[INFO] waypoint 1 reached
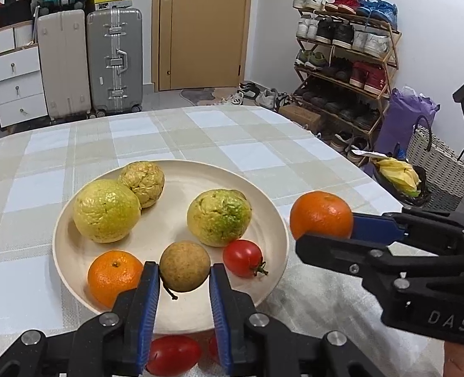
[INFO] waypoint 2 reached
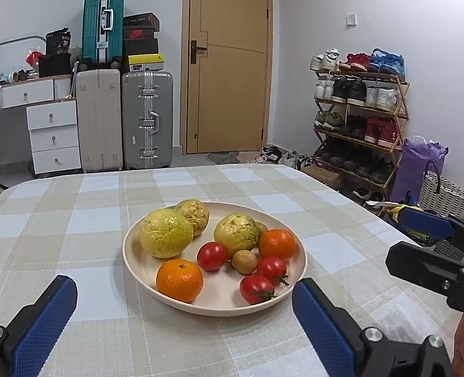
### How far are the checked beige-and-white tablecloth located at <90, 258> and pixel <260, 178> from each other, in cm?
~52.0 cm

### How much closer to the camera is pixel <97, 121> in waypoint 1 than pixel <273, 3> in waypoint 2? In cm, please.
262.0 cm

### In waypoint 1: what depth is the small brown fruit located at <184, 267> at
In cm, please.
~11.7 cm

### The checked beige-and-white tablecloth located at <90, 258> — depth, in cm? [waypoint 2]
~32.4 cm

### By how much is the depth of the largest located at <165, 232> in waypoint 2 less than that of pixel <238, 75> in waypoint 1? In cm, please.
331.2 cm

